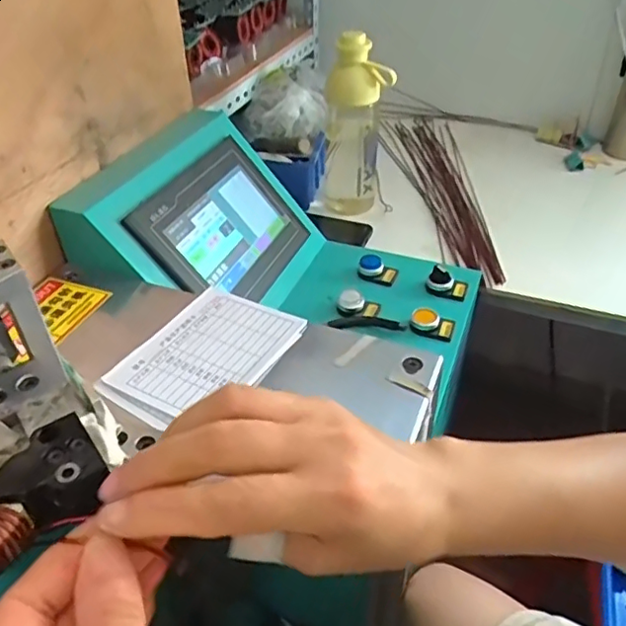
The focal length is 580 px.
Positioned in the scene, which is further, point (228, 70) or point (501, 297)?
point (228, 70)

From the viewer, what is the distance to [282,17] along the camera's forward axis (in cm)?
103.8

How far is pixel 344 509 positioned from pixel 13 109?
1.414 ft

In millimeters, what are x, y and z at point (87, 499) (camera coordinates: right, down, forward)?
(-84, 69, 217)

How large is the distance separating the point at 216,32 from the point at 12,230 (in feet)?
1.752

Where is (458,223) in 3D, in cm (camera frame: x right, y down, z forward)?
(20.8, -12.7, 83.1)

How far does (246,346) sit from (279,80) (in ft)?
1.826

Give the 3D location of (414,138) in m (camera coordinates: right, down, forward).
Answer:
(0.186, -0.320, 1.071)

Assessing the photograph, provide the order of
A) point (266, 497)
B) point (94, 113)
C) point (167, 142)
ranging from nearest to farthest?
point (266, 497) < point (94, 113) < point (167, 142)

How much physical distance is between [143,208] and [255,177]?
17.0cm

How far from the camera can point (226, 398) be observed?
0.223m

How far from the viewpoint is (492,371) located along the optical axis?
4.552 ft

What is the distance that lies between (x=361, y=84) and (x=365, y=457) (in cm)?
62.2

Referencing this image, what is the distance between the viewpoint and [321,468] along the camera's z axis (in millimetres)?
210

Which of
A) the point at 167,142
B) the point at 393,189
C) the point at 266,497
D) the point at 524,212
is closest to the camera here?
the point at 266,497

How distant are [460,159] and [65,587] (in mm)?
930

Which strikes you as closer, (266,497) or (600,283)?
(266,497)

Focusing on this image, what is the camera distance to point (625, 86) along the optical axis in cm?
101.4

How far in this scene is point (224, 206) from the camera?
624 millimetres

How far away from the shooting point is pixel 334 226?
84.3 centimetres

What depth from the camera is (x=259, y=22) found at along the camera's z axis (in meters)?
0.960

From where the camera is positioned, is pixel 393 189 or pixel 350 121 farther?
pixel 393 189

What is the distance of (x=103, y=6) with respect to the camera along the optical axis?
0.531 meters
